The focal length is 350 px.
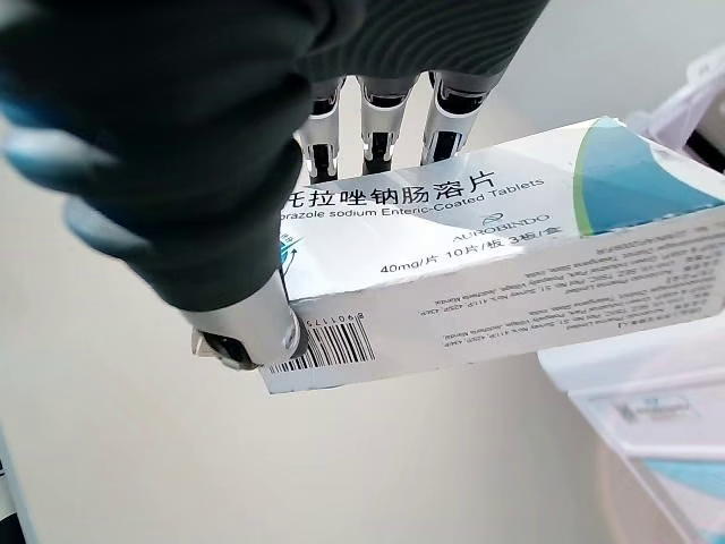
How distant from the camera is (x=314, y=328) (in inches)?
3.58

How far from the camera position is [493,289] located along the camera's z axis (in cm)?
8.2

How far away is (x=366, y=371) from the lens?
0.323 ft

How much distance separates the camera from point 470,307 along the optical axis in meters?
0.085

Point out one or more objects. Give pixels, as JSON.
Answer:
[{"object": "medicine box", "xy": [487, 256]}]

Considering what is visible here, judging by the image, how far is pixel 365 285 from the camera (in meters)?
0.084

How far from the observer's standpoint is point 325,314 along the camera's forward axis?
88mm

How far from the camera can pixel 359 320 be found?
0.291 feet

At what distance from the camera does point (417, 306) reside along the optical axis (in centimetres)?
8.5
